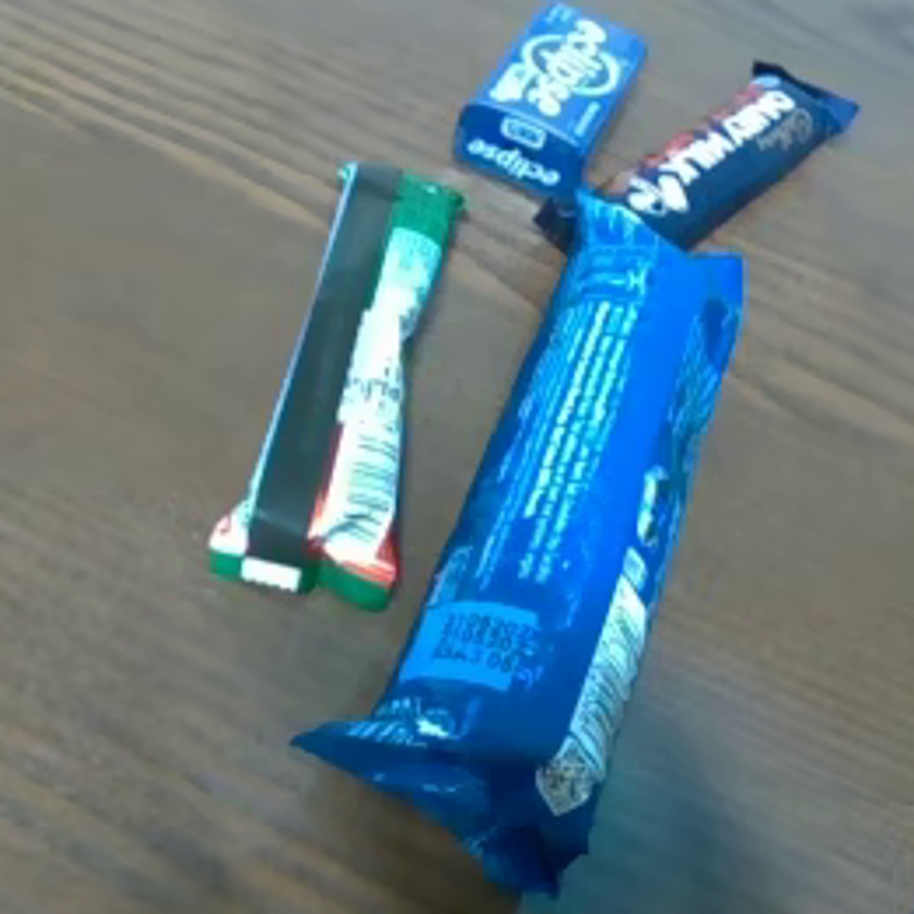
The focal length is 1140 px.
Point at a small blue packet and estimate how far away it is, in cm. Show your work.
Pixel: (537, 113)
Endpoints: (496, 70), (605, 126)
Apparent size = √((605 - 496)² + (126 - 70)²) = 123 px
True size ≈ 3.8 cm
Depth = focal length · true size / apparent size = 1140 · 3.8 / 123 = 35.2 cm
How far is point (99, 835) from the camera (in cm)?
20.6
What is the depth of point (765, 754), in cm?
24.5
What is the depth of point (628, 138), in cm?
37.8
